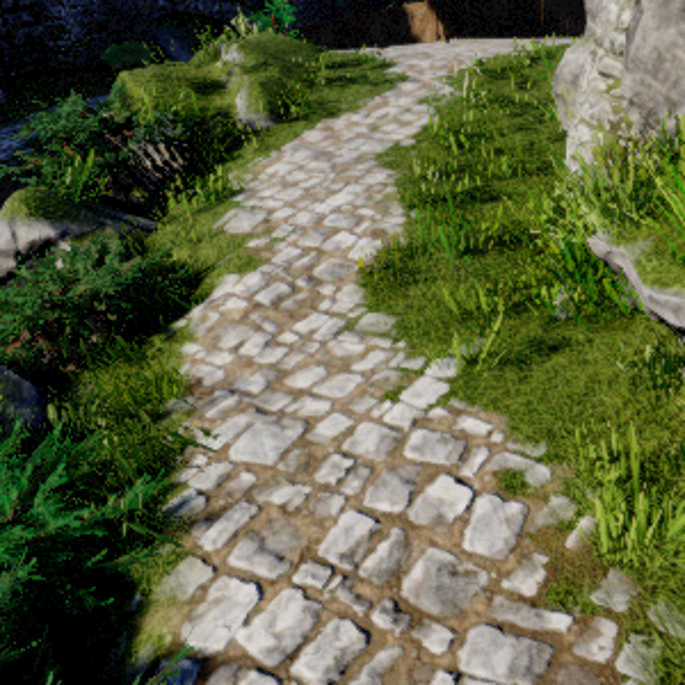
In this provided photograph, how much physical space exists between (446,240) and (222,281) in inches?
90.0

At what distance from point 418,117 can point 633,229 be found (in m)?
6.51

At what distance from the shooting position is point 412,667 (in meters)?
3.58

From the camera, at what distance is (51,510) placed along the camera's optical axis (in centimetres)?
454

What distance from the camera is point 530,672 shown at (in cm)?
344

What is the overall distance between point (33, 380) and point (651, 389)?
5.06 m

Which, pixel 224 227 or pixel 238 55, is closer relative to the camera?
pixel 224 227

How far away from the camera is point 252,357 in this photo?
6.26m

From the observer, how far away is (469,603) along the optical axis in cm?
387

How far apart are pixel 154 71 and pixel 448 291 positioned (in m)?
9.74

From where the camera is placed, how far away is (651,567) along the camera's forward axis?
3841 millimetres

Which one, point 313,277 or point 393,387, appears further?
point 313,277

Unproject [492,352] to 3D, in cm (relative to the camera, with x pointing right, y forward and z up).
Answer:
(116, 558, -5)

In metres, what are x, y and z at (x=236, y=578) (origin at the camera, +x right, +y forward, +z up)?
(-0.55, 4.18, -1.23)

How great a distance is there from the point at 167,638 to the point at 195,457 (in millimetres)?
1281

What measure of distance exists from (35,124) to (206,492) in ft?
26.2

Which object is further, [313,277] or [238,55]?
[238,55]

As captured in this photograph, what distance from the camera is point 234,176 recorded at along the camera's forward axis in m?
10.1

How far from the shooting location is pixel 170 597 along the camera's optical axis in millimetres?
4208

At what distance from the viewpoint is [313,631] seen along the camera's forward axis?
3841 millimetres

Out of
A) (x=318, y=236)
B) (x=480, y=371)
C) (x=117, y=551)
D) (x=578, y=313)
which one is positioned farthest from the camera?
(x=318, y=236)

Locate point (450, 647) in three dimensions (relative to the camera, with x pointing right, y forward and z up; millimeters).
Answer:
(533, 3651, -1418)

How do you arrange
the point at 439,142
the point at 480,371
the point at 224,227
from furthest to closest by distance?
the point at 439,142 > the point at 224,227 > the point at 480,371
